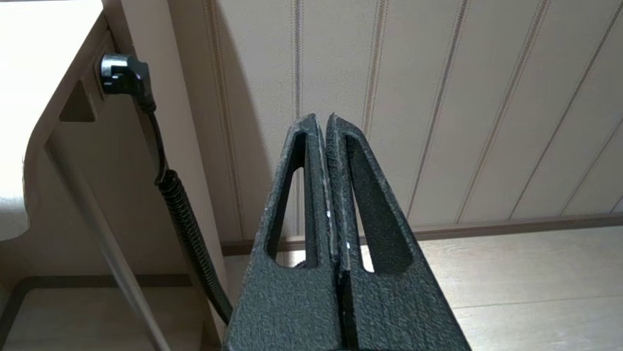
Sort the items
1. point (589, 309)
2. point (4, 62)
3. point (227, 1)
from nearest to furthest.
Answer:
point (4, 62) → point (227, 1) → point (589, 309)

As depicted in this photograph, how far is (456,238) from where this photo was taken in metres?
1.57

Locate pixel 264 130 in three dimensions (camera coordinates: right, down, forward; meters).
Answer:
(-0.108, -0.102, 1.018)

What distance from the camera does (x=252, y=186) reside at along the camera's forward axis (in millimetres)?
1194

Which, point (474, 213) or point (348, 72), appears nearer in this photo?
point (348, 72)

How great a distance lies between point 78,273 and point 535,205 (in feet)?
4.68

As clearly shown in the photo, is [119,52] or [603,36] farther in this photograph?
[603,36]

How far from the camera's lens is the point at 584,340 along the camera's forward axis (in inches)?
54.51

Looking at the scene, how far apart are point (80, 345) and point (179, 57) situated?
0.94 m

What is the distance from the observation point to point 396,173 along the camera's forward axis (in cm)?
121.5

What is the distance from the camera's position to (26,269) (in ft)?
4.44

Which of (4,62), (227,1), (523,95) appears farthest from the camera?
(523,95)

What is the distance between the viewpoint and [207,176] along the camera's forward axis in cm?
113.1

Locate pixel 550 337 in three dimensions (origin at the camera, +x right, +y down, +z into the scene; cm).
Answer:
(68.0, 46.0, 139.3)

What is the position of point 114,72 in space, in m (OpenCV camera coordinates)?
(-0.186, -0.096, 0.416)

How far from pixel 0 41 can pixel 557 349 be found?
150.6 cm

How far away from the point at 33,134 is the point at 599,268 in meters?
1.66

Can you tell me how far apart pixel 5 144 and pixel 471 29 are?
2.573 feet

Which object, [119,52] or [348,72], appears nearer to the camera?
[119,52]

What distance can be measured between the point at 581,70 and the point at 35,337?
1.55 meters

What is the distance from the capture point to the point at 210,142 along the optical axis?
102.9 cm

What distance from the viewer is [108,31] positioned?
0.44 m

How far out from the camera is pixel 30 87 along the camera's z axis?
33.9cm
